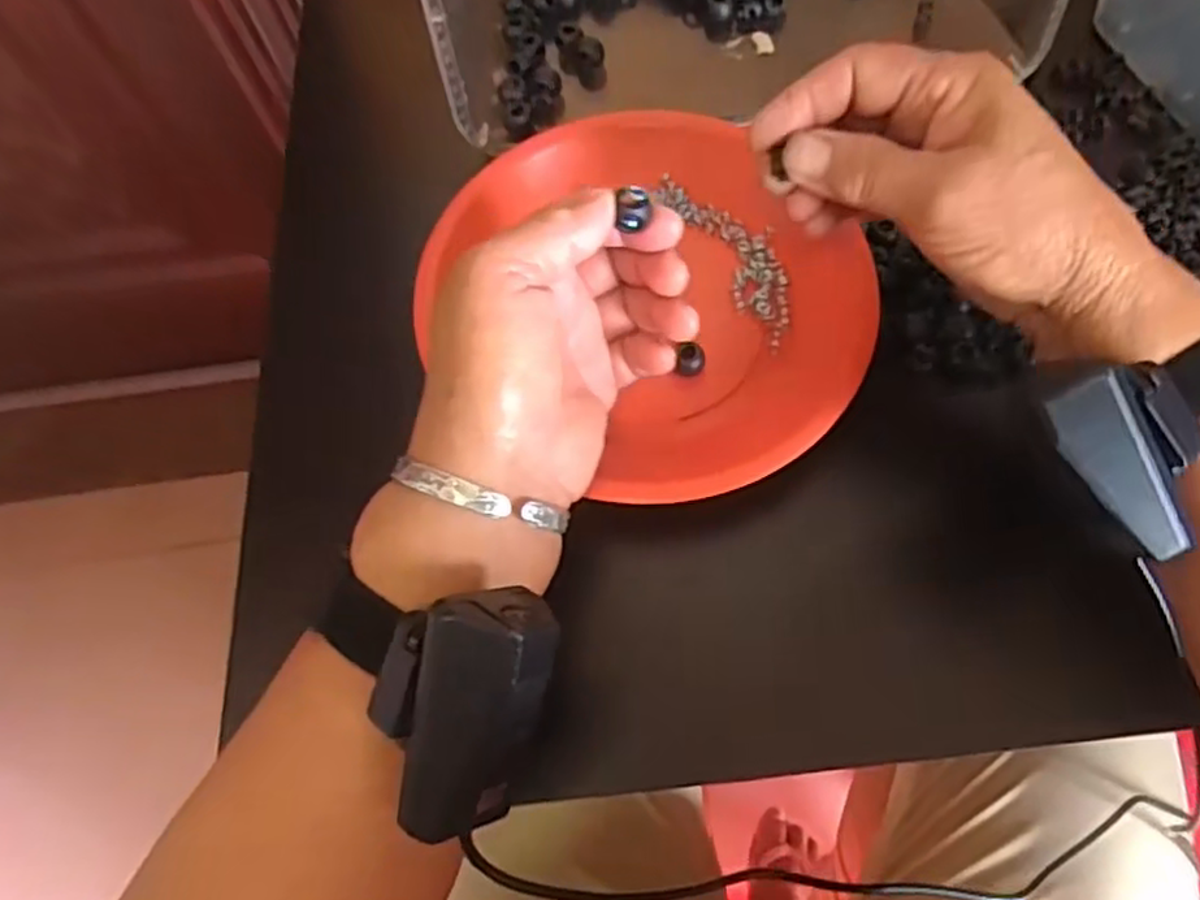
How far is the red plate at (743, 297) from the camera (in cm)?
36.9
